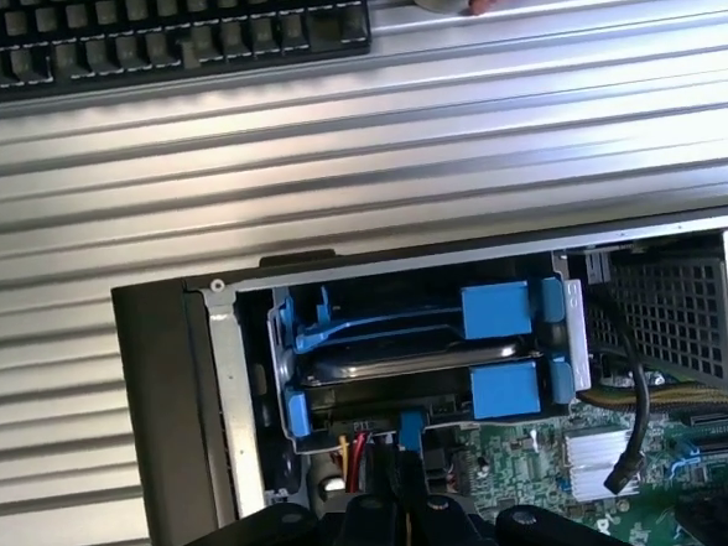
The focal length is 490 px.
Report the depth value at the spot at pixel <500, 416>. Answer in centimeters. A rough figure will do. From the viewpoint of this photo, the spot at pixel <500, 416> is 20 centimeters away.
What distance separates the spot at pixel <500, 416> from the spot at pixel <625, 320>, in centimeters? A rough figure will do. The segment joining the spot at pixel <500, 416> and the spot at pixel <625, 320> has a length of 10 centimeters.
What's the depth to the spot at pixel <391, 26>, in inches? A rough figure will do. The spot at pixel <391, 26> sits 14 inches from the camera.
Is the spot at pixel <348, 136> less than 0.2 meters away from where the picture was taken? No.
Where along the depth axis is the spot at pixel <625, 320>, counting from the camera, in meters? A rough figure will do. The spot at pixel <625, 320> sits 0.25 meters from the camera.
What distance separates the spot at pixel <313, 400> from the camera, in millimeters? The spot at pixel <313, 400> is at a depth of 196 millimeters.
